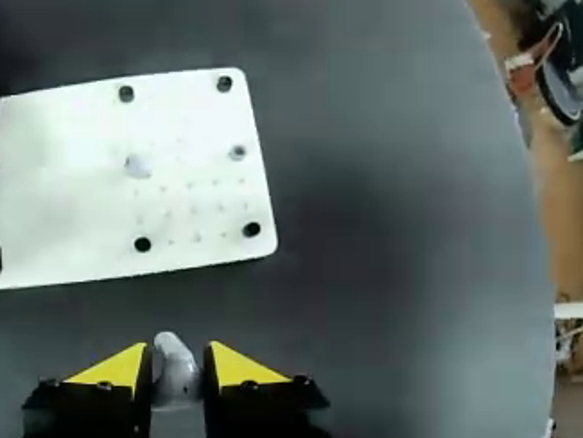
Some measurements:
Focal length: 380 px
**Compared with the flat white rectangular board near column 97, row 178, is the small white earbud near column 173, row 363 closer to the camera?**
yes

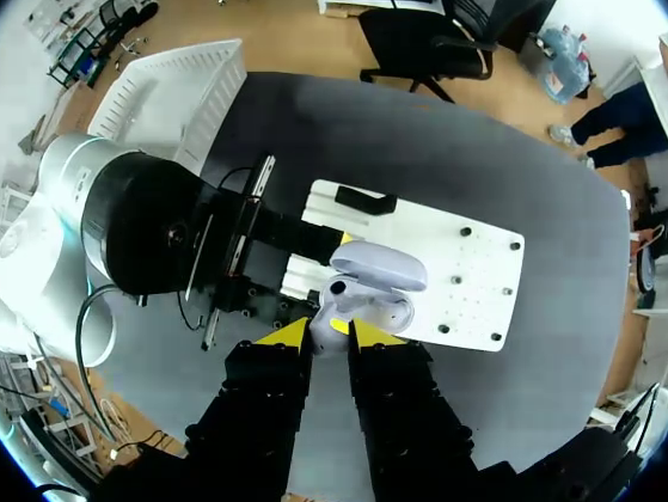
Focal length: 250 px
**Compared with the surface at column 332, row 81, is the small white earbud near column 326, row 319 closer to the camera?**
yes

